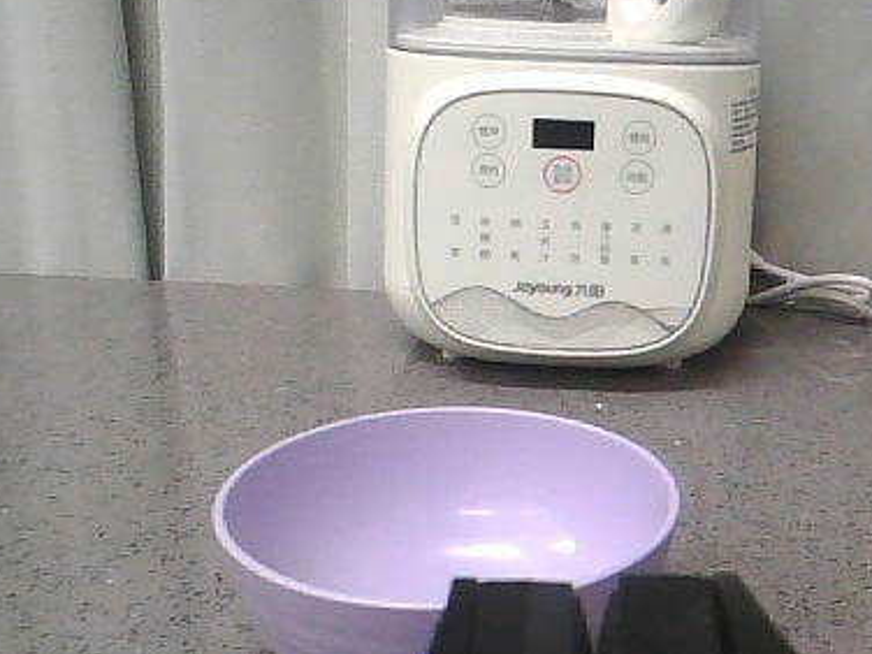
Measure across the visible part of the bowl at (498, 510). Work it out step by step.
Real size ≈ 13.1 cm
Edges: (248, 611), (648, 450)
Size in pixels = sqrt((648 - 248)^2 + (611 - 450)^2) = 431 px
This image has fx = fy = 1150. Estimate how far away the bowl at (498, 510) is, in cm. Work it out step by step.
Distance from the camera = focal length * real size / size in pixels = 1150 * 13.1 / 431 = 35.0 cm
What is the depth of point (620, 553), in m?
0.357
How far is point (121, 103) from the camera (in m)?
0.756
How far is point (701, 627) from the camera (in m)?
0.102
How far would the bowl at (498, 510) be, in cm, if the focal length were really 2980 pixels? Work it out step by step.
Distance from the camera = focal length * real size / size in pixels = 2980 * 13.1 / 431 = 90.6 cm
